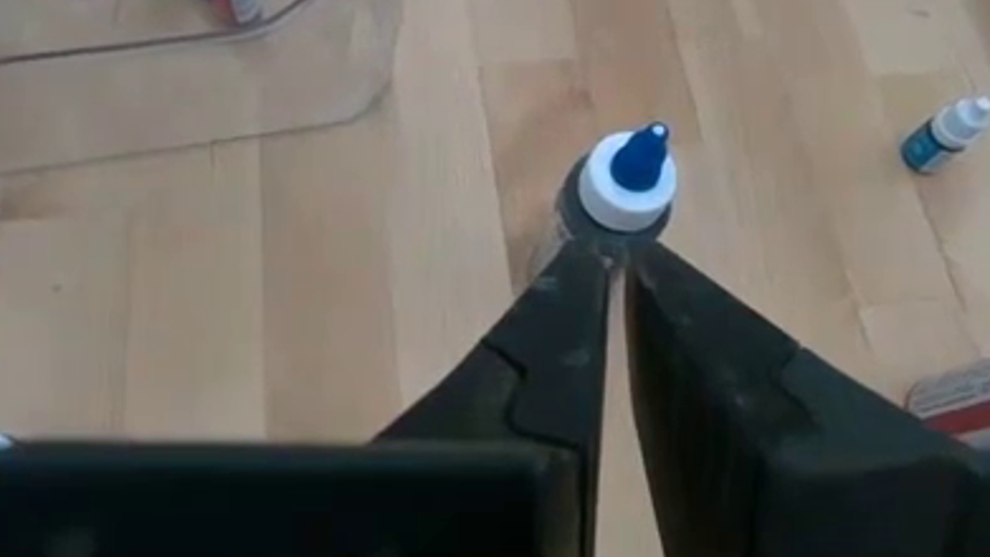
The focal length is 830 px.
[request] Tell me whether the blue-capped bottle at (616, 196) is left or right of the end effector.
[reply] Should be right.
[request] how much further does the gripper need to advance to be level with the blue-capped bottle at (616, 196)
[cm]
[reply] Close to 12.2 centimetres.
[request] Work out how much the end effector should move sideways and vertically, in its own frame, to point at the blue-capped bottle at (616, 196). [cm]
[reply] It's 1.3 centimetres right and 3.8 centimetres down in the gripper's frame.
